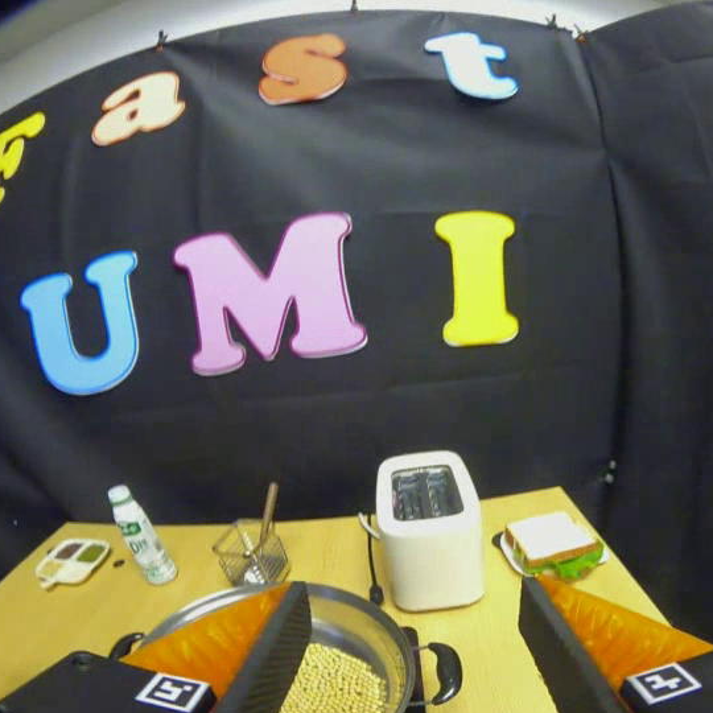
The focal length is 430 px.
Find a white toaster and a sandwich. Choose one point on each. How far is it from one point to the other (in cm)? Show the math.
White toaster: pixel (429, 526), depth: about 46.8 cm
Sandwich: pixel (552, 544), depth: about 53.7 cm
Gap in the image plane: about 18.6 cm
Depth gap = 53.7 - 46.8 = 6.9 cm
Total distance = sqrt(gap in the image plane^2 + depth gap^2) = sqrt(18.6^2 + 6.9^2) = 19.8 cm
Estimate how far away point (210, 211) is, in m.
0.75
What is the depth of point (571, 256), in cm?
87.7
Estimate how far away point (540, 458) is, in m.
0.99
